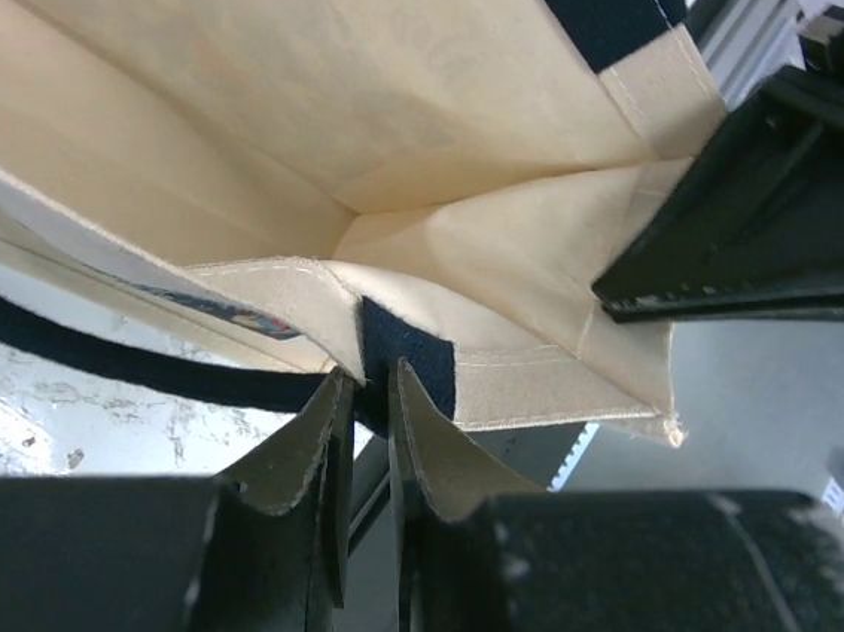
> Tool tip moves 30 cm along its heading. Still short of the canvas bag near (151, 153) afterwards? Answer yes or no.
No
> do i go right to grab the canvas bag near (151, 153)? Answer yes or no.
No
